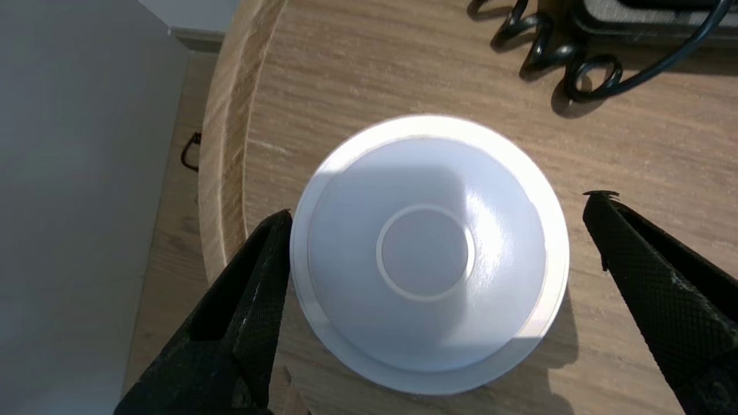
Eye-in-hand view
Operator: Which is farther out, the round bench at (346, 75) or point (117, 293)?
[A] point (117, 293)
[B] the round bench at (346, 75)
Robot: [A] point (117, 293)
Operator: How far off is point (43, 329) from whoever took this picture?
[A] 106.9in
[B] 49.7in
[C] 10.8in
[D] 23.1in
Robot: [D] 23.1in
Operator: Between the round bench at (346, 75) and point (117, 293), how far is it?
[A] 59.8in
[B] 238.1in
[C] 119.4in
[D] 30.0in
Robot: [D] 30.0in
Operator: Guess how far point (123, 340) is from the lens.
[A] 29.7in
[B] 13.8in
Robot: [A] 29.7in
